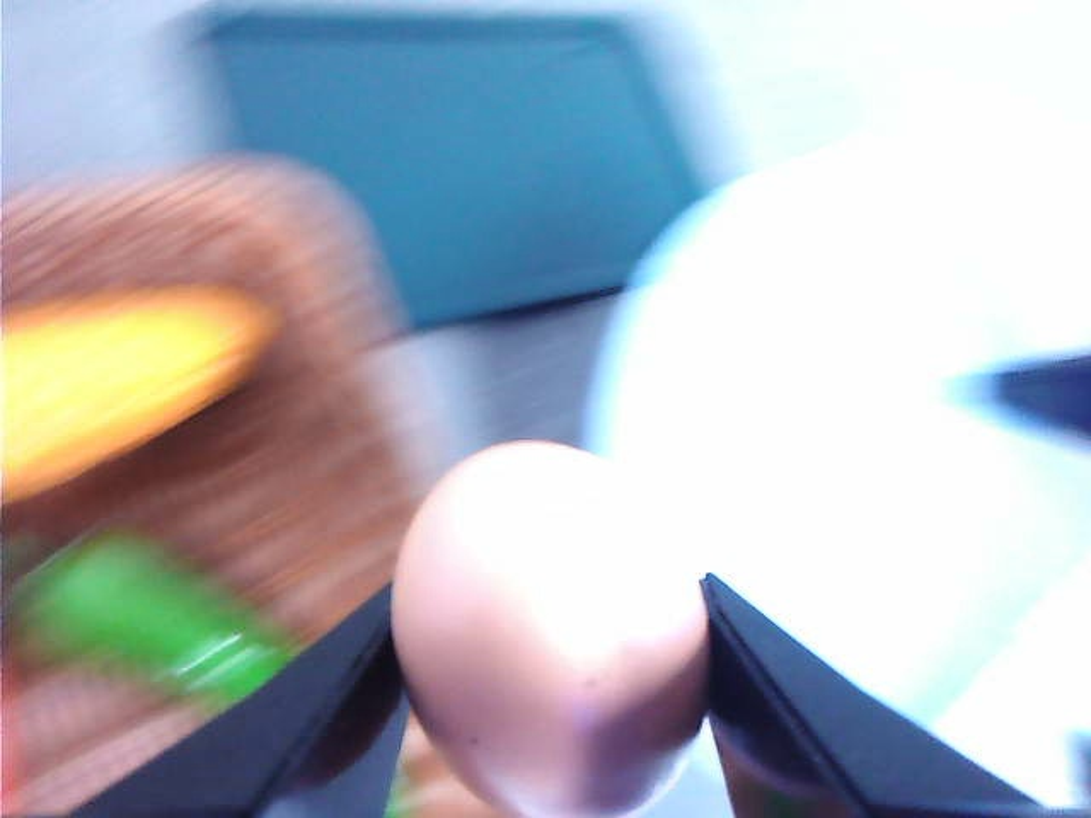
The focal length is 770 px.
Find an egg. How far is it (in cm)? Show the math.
Position in the image: (551, 621)
Edge pixels: (394, 629), (706, 629)
Apparent span = 706 − 394 = 312 px
Physical span ≈ 3.9 cm
Depth = focal length × physical span / apparent span = 770 × 3.9 / 312 = 9.6 cm
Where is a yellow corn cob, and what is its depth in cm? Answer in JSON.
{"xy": [111, 367], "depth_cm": 23.0}
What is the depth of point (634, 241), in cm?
41.2
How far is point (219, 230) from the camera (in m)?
0.260
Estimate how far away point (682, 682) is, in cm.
9.5
